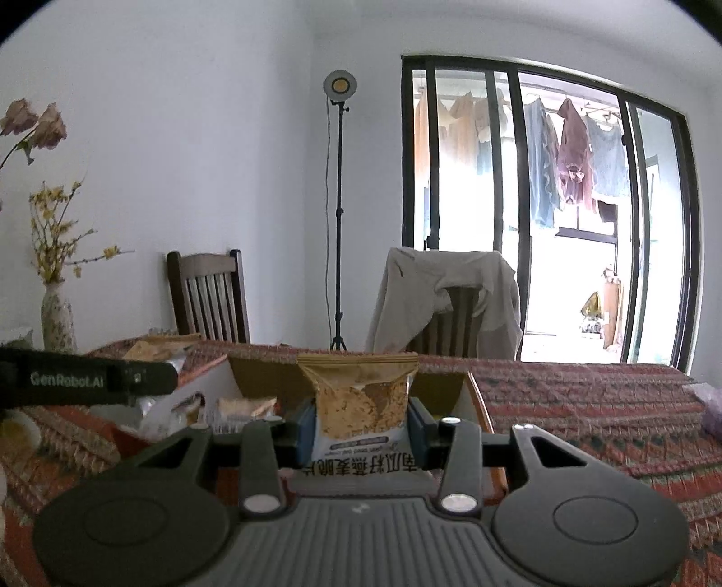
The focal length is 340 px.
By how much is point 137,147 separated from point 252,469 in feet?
3.282

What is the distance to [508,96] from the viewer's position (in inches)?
67.16

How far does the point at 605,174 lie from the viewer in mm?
2188

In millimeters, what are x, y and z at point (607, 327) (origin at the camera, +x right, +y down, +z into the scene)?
(2816, 6, 3110)

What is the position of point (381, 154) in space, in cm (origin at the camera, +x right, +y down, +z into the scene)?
(11.9, -105.2, 186.0)

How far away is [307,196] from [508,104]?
59.09 inches

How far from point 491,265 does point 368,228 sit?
99.6cm

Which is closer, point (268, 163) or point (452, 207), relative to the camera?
point (268, 163)

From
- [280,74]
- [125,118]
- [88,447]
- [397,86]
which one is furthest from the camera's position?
[397,86]

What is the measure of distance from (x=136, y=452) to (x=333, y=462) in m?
0.226

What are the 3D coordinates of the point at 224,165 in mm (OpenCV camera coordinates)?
(-528, -618, 1106)

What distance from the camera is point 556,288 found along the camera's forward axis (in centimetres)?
319.2

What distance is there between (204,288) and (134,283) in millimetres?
293

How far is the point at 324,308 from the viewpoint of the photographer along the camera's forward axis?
6.656 ft

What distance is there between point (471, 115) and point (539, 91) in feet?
3.058

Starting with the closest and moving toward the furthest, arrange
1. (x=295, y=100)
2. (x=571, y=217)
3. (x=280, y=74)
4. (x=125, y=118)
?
(x=125, y=118) → (x=280, y=74) → (x=295, y=100) → (x=571, y=217)

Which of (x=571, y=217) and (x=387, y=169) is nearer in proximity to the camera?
(x=387, y=169)

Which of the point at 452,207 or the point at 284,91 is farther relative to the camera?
the point at 452,207

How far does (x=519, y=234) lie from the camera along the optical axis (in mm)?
1865

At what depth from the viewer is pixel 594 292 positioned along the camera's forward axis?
124.69 inches

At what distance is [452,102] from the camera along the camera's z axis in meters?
1.928

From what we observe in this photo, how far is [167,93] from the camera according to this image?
715 mm

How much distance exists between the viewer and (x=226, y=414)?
27.5 centimetres
